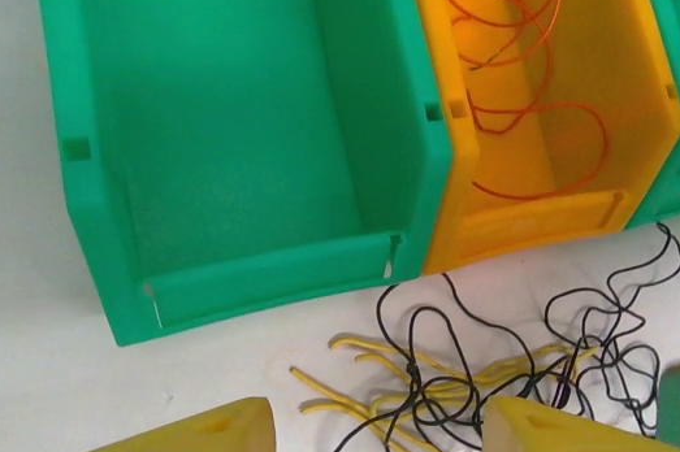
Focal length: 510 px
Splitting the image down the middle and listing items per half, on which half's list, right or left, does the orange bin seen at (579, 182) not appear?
Left.
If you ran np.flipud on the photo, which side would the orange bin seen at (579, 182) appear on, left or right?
Right.
